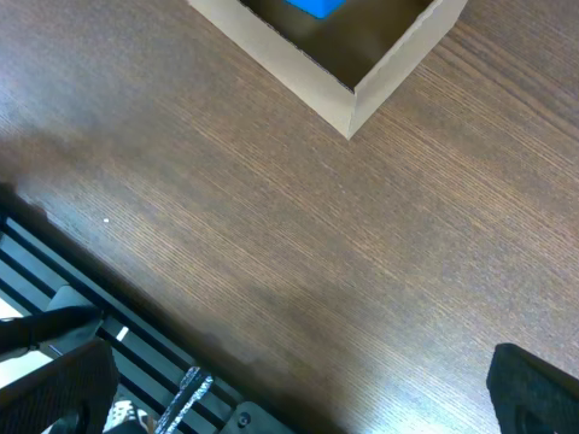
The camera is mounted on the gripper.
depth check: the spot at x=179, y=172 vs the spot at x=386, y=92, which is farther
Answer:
The spot at x=179, y=172
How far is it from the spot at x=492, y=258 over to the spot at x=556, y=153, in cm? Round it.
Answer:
Approx. 10 cm
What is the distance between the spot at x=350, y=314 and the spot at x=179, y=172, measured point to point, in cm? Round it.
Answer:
Approx. 19 cm
